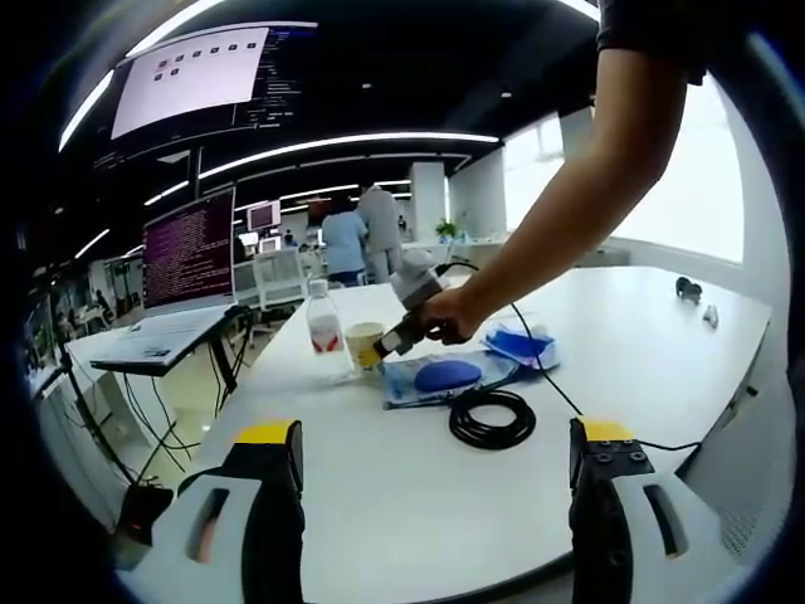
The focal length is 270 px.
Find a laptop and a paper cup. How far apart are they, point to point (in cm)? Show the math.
Laptop: pixel (203, 273), depth ~ 41.0 cm
Paper cup: pixel (359, 336), depth ~ 42.9 cm
Gap across the image ~ 38.3 cm
Depth gap = 42.9 - 41.0 = 1.9 cm
Distance = sqrt(gap across the image**2 + depth gap**2) = sqrt(38.3**2 + 1.9**2) = 38.3 cm
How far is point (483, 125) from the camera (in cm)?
359.1
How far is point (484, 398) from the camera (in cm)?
37.0
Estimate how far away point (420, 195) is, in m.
5.759
